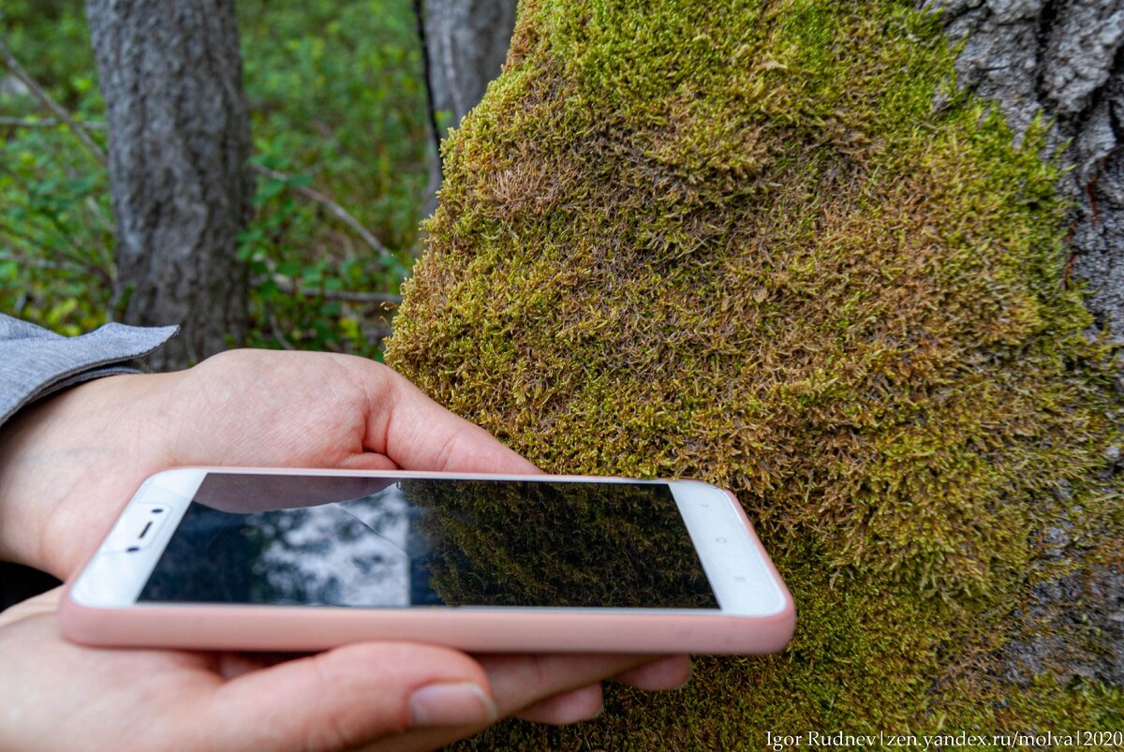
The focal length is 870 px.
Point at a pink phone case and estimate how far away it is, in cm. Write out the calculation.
Pixel: (431, 627)
Edge pixels: (66, 627), (791, 627)
Apparent size = 791 − 66 = 725 px
Real size ≈ 13.7 cm
Depth = focal length × real size ÷ apparent size = 870 × 13.7 ÷ 725 = 16.4 cm
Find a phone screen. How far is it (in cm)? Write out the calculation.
Pixel: (429, 545)
Edge pixels: (169, 545), (690, 545)
Apparent size = 690 − 169 = 521 px
Real size ≈ 11.2 cm
Depth = focal length × real size ÷ apparent size = 870 × 11.2 ÷ 521 = 18.7 cm
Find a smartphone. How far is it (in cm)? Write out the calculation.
Pixel: (426, 563)
Edge pixels: (89, 563), (775, 568)
Apparent size = √((775 − 89)² + (568 − 563)²) = 686 px
Real size ≈ 14.2 cm
Depth = focal length × real size ÷ apparent size = 870 × 14.2 ÷ 686 = 18.0 cm
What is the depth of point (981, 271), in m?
0.18
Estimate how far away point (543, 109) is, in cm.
20.4
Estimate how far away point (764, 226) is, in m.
0.20
